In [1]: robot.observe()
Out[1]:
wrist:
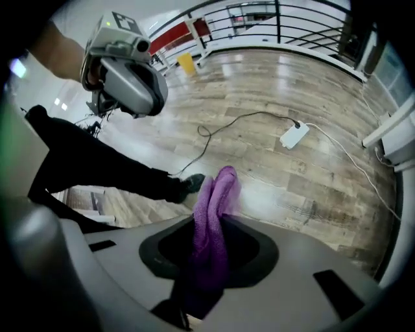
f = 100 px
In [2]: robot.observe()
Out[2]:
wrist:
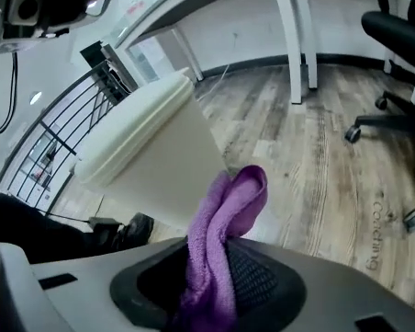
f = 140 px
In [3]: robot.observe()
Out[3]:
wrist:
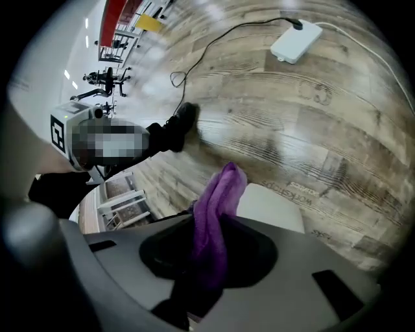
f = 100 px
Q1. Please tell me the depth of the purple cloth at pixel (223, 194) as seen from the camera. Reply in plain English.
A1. Estimated at 9.3 cm.

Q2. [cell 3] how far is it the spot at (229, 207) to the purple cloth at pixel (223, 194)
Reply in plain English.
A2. 1.3 cm

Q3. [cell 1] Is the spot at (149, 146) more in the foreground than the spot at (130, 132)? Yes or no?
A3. yes

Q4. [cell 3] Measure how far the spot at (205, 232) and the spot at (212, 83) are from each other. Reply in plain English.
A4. Close to 48.9 cm.

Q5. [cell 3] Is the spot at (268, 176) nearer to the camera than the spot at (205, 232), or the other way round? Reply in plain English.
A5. It's the spot at (205, 232).

